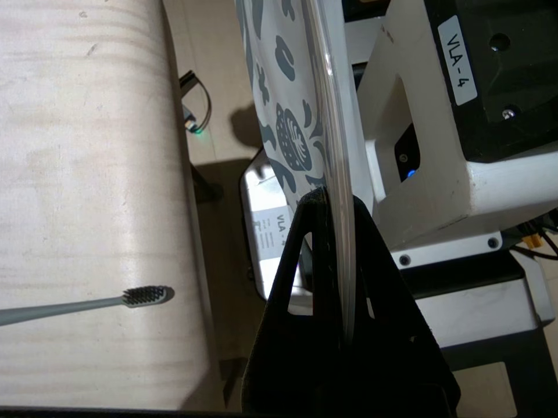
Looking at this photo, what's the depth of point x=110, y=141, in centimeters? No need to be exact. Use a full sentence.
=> The range from the camera to point x=110, y=141 is 26 cm.
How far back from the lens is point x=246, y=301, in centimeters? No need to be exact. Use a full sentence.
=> Looking through the camera, point x=246, y=301 is about 97 cm away.
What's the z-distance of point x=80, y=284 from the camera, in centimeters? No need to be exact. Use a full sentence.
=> From the lens, point x=80, y=284 is about 24 cm away.
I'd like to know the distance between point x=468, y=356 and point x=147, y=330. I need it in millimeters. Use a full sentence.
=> Measured point to point, point x=468, y=356 and point x=147, y=330 are 305 mm apart.
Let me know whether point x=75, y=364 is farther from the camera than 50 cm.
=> No.
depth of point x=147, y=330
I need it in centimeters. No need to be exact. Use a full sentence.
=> Relative to the camera, point x=147, y=330 sits at a depth of 24 cm.
